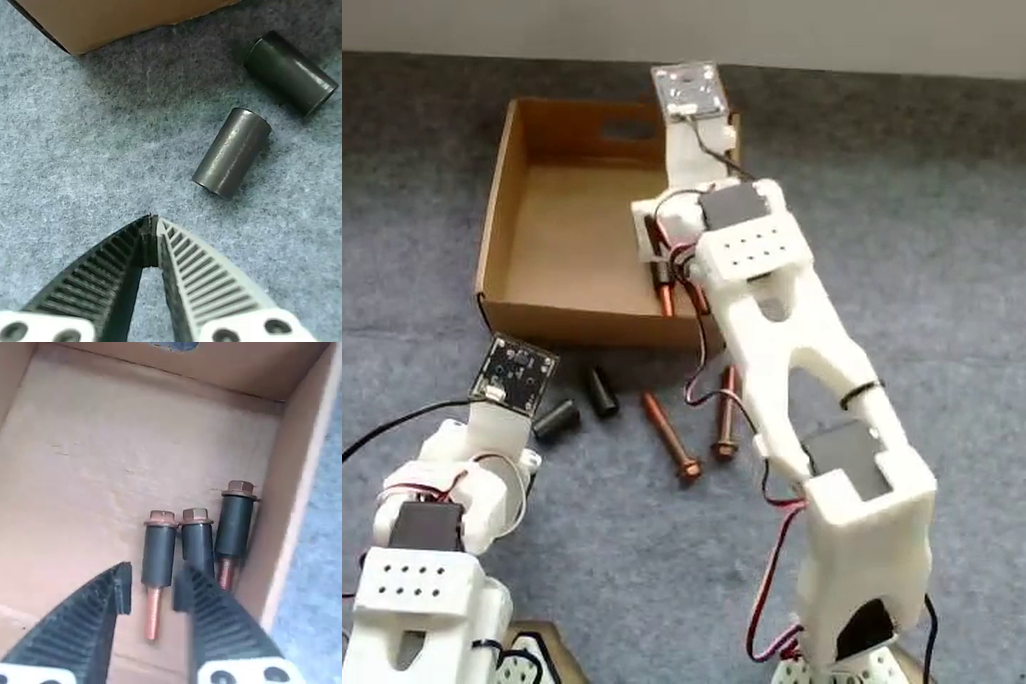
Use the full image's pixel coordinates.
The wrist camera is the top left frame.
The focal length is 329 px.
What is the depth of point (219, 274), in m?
0.092
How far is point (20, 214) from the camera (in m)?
0.144
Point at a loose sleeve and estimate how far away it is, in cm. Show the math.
Location: (233, 151)
Edges: (210, 191), (256, 114)
Size in pixels = sqrt((256 - 210)**2 + (191 - 114)**2) = 90 px
Actual size ~ 3.3 cm
Depth = focal length * actual size / size in pixels = 329 * 3.3 / 90 = 12.1 cm
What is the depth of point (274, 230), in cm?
13.0
